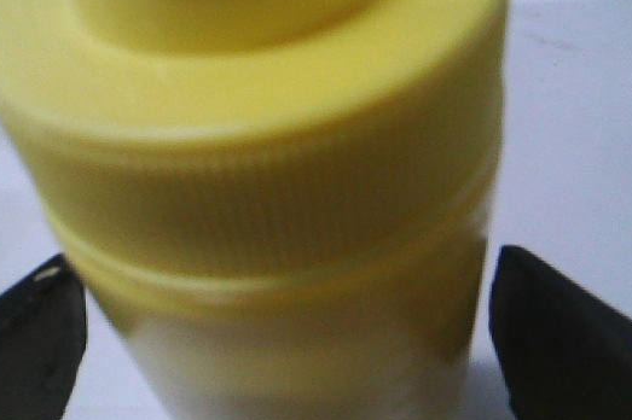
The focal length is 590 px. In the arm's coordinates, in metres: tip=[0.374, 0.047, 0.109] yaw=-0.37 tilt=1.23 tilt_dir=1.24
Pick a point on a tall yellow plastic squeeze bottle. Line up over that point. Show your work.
Tall yellow plastic squeeze bottle: pixel (239, 53)
Going straight down, the gripper lands at: (303, 294)
Error right in the image ≈ 0.002 m
Error up in the image ≈ -0.020 m (as if seen from straight overhead; perspective puts the point's pixel above the landing spot)
Image right, in the arm's axes = (cos(yaw), sin(yaw)) = (cos(-0.37), sin(-0.37)) = (0.932, -0.362)
Image up, in the arm's axes = (-sin(yaw), cos(yaw)) = (0.362, 0.932)
Move = error right · image right + error up · image up = 0.002 · (0.932, -0.362) + (-0.020) · (0.362, 0.932) = (-0.005, -0.019) m
Target = tip + move = (0.374, 0.047) + (-0.005, -0.019) = (0.369, 0.028) m
Length of the move = √((-0.005)² + (-0.019)²) = 0.01965 m
Lined up before moving (within 0.02 m)? 0.01965 < 0.02, so yes
